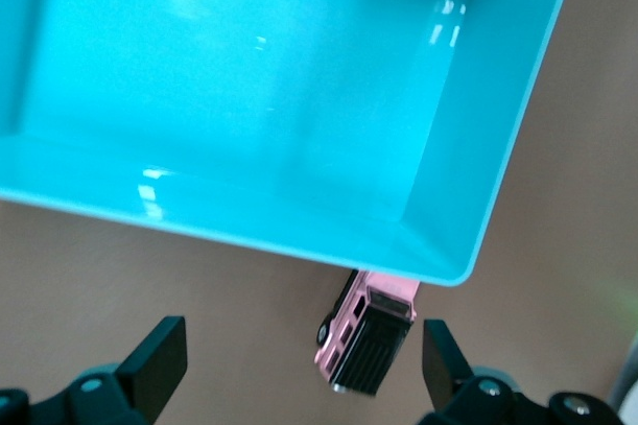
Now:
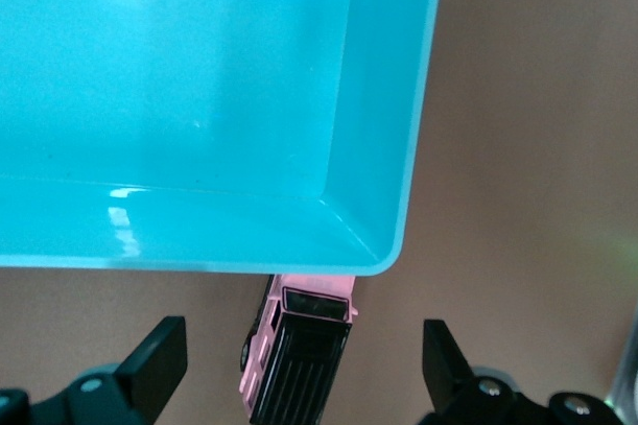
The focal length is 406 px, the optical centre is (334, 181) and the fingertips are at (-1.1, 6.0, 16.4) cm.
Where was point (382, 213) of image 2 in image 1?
[458, 242]
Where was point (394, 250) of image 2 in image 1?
[467, 270]
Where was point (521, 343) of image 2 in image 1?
[532, 363]
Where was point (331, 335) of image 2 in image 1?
[398, 327]
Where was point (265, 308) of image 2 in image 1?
[346, 300]
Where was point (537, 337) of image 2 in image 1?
[545, 361]
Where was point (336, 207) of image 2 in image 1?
[413, 230]
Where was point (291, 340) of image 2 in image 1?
[371, 325]
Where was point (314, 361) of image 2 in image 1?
[383, 344]
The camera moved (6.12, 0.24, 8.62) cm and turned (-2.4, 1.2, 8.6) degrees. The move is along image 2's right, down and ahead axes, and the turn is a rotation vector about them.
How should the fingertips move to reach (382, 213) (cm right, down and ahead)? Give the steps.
Same point in image 1: (458, 242)
Lens distortion: small
With the camera's turn undone = (458, 242) rotated by (2.4, -1.2, -8.6) degrees = (455, 206)
Shift in x = 455 − 382 = 73 px
Pixels from centre = 455 − 334 = 121 px
Depth = (focal length × move right − pixels from centre × move ahead) ÷ shift = (406 × 6.12 − 121 × 8.62) ÷ 73 = (2484.72 − 1043.02) ÷ 73 = 1441.7 ÷ 73 = 19.7 cm
Right of the camera = (x − centre x) × depth ÷ focal length = (382 − 334) × 19.7 ÷ 406 = 2.3 cm
Down from the camera = (y − centre y) × depth ÷ focal length = (213 − 181) × 19.7 ÷ 406 = 1.6 cm
From the fingertips = (right, down, depth) − fingertips = (2.3, 1.6, 19.7) − (-1.1, 6.0, 16.4) = (3.4, -4.4, 3.3) cm
Would closing now pinch that exact spot? no
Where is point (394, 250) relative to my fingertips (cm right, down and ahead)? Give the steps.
Same point in image 1: (467, 270)
Lens distortion: small
With the camera's turn undone = (467, 270) rotated by (2.4, -1.2, -8.6) degrees = (467, 232)
Shift in x = 467 − 394 = 73 px
Pixels from centre = 467 − 334 = 133 px
Depth = (focal length × move right − pixels from centre × move ahead) ÷ shift = (406 × 6.12 − 133 × 8.62) ÷ 73 = (2484.72 − 1146.46) ÷ 73 = 1338.26 ÷ 73 = 18.3 cm
Right of the camera = (x − centre x) × depth ÷ focal length = (394 − 334) × 18.3 ÷ 406 = 2.7 cm
Down from the camera = (y − centre y) × depth ÷ focal length = (250 − 181) × 18.3 ÷ 406 = 3.1 cm
From the fingertips = (right, down, depth) − fingertips = (2.7, 3.1, 18.3) − (-1.1, 6.0, 16.4) = (3.8, -2.9, 1.9) cm
Would closing now pinch that exact spot? no
